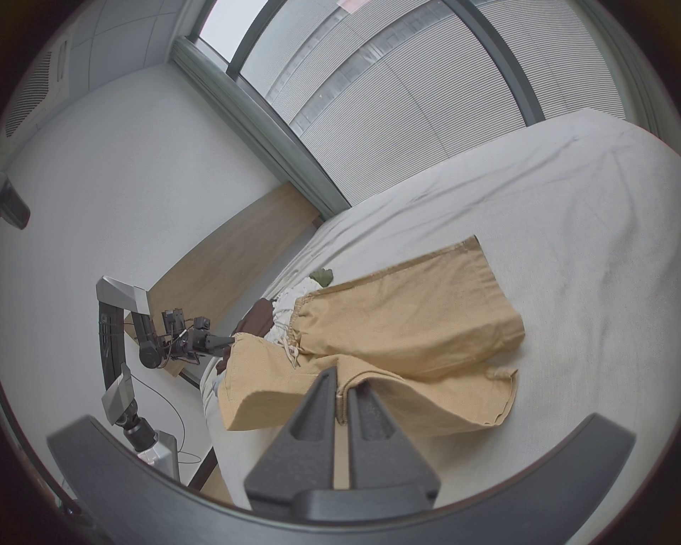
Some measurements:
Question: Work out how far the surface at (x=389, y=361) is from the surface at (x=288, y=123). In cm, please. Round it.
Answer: Somewhere around 165 centimetres.

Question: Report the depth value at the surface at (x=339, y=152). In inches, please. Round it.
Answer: About 46 inches.

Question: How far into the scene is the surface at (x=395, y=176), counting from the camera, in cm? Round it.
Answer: Depth: 112 centimetres.

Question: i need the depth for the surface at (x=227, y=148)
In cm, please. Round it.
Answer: Estimated at 112 centimetres.

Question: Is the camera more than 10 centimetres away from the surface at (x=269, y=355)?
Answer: Yes.

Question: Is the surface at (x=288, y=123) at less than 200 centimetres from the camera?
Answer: Yes.

